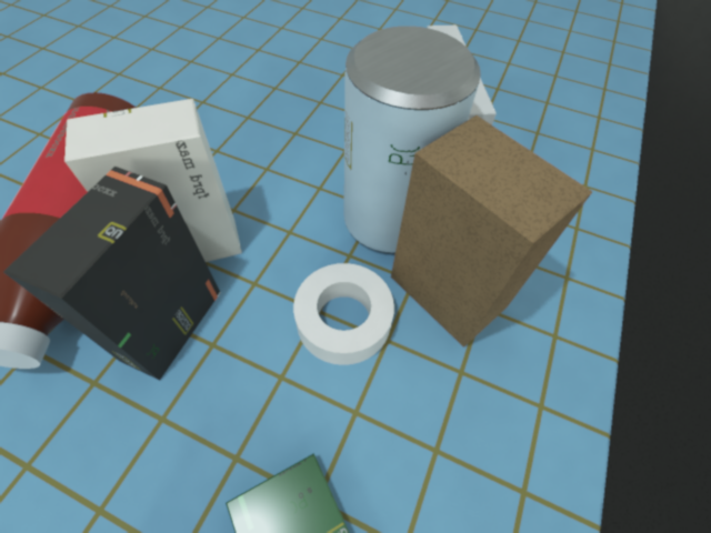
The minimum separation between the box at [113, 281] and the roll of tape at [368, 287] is 5.1 cm.
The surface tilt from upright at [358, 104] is 0 deg.
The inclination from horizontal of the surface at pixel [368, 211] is 90 deg.
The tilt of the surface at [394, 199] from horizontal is 90 deg.
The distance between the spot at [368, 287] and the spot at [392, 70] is 11.8 cm.
